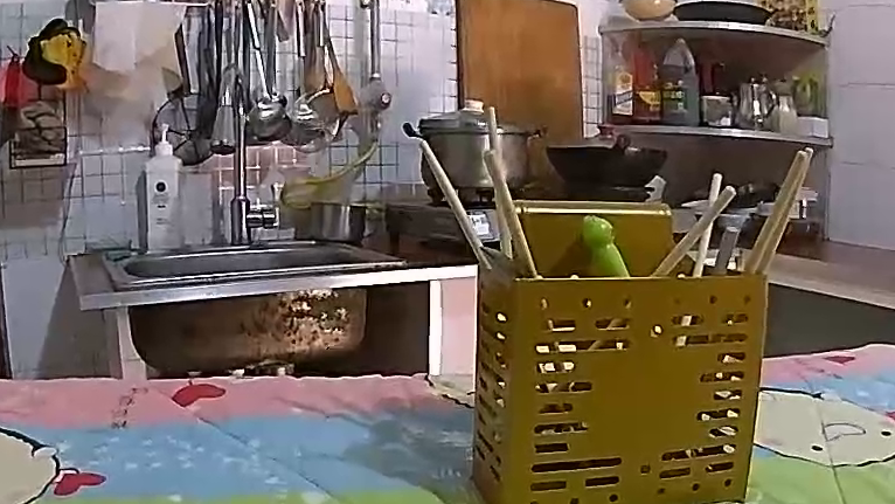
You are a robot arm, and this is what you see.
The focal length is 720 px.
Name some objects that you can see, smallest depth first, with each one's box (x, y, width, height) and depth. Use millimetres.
green plastic utensil: [581, 215, 49, 63]; 399 mm
metal sink: [106, 242, 299, 47]; 1461 mm
metal cooking pot: [418, 110, 121, 85]; 1521 mm
white soap bottle: [139, 131, 42, 120]; 1592 mm
metal ladle: [240, 0, 51, 143]; 1602 mm
black wok: [547, 137, 119, 51]; 1647 mm
metal cooking pot: [289, 201, 79, 43]; 1739 mm

